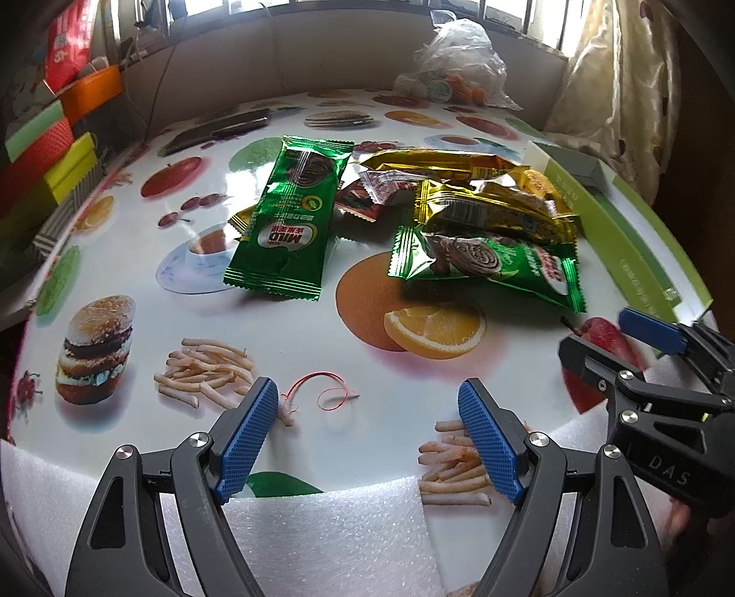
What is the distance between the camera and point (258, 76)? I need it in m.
0.393 m
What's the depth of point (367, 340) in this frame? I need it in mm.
135 mm
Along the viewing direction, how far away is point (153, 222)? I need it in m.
0.190 m
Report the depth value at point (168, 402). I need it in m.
0.112 m
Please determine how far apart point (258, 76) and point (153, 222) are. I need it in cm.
43.9 cm
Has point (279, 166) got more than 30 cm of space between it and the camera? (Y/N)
N
